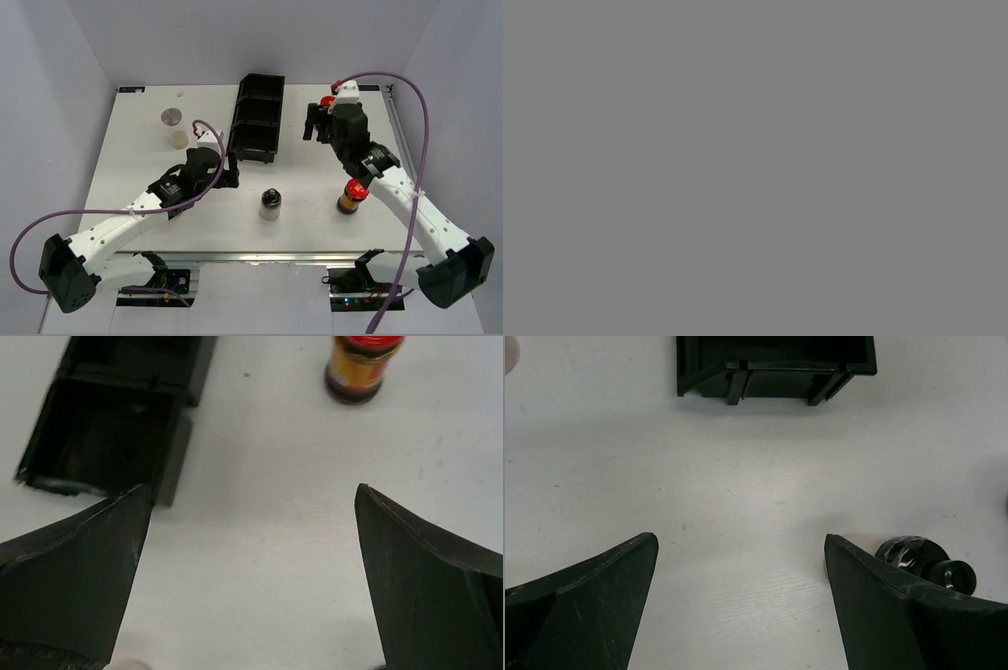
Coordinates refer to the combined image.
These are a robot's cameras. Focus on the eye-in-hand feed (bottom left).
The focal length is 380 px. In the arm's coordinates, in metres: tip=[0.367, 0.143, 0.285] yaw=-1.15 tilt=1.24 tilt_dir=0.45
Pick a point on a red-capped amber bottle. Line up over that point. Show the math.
Red-capped amber bottle: pixel (368, 341)
Spot straight below the gripper: (282, 556)
Error right in the image: about 0.078 m
Error up in the image: about 0.160 m
Image right, in the arm's axes = (cos(yaw), sin(yaw)) = (cos(-1.15), sin(-1.15)) = (0.408, -0.913)
Image up, in the arm's axes = (-sin(yaw), cos(yaw)) = (0.913, 0.408)
Move = error right * image right + error up * image up = 0.078 * (0.408, -0.913) + 0.160 * (0.913, 0.408) = (0.178, -0.006) m
Goal = tip + move = (0.367, 0.143) + (0.178, -0.006) = (0.545, 0.137) m
Length of the move = sqrt(0.178^2 + (-0.006)^2) = 0.178 m
Lined up to begin with (within 0.02 m)? 0.178 >= 0.02, so no
